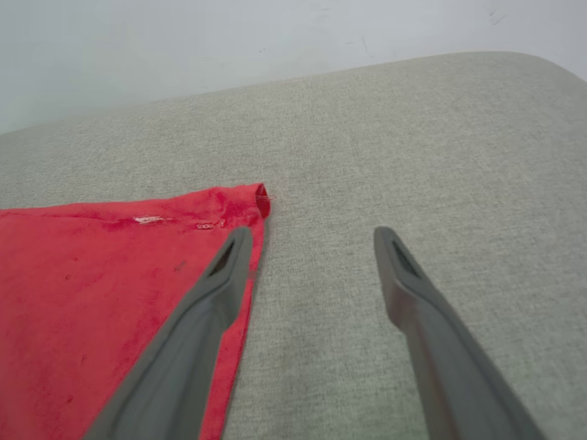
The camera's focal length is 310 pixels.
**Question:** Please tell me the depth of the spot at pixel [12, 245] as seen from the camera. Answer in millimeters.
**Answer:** ~211mm

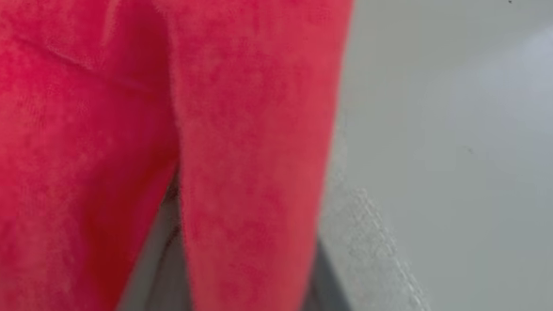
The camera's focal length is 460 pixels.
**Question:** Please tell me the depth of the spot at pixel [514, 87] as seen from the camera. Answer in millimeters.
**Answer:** ~659mm

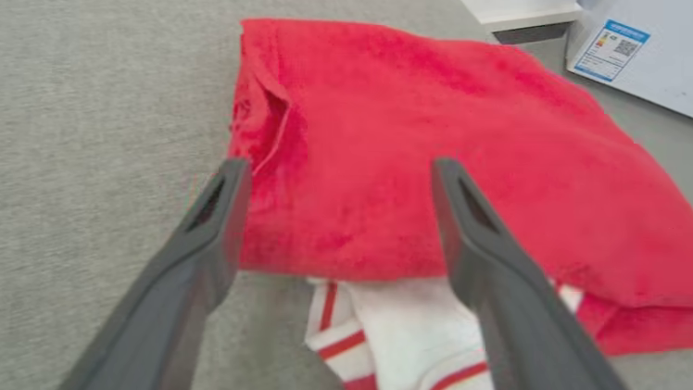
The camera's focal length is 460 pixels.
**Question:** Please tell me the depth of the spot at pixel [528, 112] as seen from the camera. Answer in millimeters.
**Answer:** ~201mm

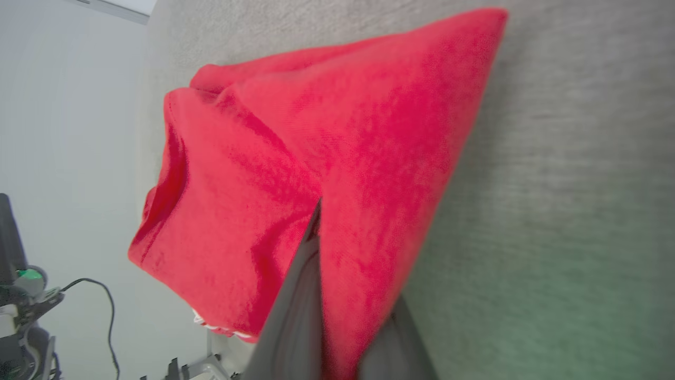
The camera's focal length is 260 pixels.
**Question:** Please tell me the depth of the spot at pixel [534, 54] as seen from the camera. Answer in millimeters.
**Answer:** ~72mm

